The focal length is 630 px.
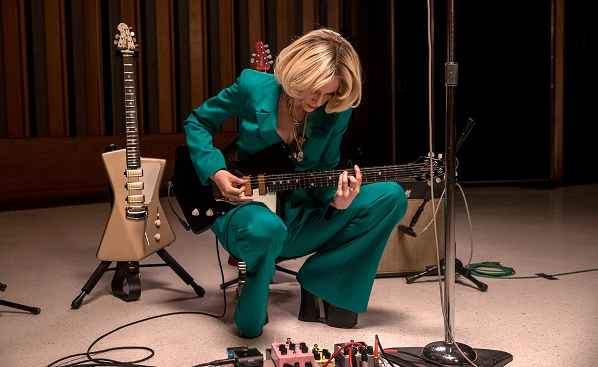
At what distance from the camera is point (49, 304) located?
8.77 feet

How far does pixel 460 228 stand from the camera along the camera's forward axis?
420 centimetres

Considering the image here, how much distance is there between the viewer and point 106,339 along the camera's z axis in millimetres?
2240

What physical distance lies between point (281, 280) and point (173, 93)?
3550 millimetres

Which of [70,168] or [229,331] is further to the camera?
[70,168]

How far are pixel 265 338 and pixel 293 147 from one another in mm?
705

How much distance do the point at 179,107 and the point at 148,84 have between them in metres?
0.39

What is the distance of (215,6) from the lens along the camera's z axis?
20.4ft

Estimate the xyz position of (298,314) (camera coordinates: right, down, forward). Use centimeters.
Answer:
(0, 53, 252)

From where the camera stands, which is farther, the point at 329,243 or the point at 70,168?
the point at 70,168

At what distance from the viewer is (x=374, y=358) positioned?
1764 mm

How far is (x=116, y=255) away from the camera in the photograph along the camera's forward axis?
2717mm

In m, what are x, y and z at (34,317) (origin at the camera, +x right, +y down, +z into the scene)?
(-1.06, 0.54, 2.51)

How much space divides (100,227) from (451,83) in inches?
130

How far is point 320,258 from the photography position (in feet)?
7.71

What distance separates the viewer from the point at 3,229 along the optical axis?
4.35 m

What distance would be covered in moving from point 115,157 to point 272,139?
80 cm

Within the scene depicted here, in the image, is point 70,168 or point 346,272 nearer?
point 346,272

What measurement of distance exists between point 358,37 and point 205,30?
5.63 feet

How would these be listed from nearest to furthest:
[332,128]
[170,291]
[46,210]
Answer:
[332,128] < [170,291] < [46,210]

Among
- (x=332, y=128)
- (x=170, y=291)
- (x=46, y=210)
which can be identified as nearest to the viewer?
(x=332, y=128)

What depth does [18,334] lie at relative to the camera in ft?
7.56

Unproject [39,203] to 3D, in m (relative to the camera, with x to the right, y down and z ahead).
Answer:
(-2.28, 0.17, 5.52)
